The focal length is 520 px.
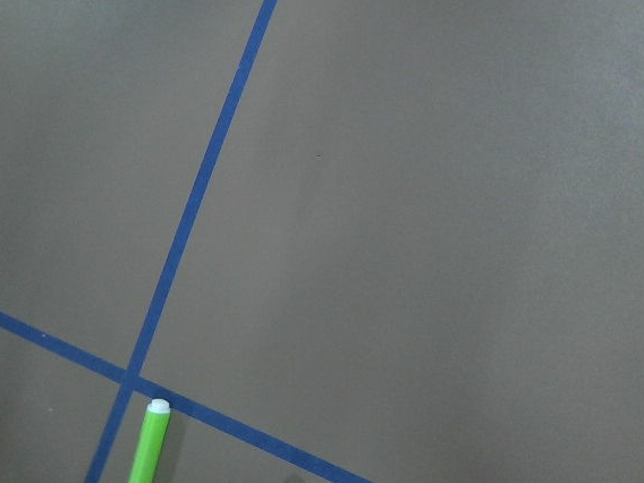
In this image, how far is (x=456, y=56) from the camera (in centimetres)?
33.8

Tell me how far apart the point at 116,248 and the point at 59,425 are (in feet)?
0.419

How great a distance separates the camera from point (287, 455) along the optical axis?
33.0 centimetres

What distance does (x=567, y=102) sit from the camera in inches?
12.58

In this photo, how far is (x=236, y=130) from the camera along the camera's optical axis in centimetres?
36.6

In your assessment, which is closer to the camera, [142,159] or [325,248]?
[325,248]

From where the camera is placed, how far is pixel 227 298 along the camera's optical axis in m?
0.352

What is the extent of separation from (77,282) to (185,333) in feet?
0.301

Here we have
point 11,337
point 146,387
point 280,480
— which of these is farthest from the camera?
point 11,337

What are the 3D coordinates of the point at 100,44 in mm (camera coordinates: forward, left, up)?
(400, 169, 151)

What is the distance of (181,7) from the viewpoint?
388mm

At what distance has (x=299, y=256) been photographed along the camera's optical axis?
1.131 ft

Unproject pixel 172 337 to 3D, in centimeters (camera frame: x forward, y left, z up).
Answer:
(35.7, 10.1, -6.5)

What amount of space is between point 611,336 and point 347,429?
0.165 m

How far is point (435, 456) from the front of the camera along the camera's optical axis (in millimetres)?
311

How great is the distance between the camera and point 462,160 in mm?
329

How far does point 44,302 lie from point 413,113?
0.292 m

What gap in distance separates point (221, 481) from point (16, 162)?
0.280 meters

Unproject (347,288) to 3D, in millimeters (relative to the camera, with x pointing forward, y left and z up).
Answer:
(335, -16, -30)

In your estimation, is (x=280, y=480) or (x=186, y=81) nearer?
(x=280, y=480)

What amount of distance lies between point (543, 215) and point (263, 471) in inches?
9.26

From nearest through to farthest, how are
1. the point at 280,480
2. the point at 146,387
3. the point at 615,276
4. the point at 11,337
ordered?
the point at 615,276 < the point at 280,480 < the point at 146,387 < the point at 11,337

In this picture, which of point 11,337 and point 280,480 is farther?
point 11,337
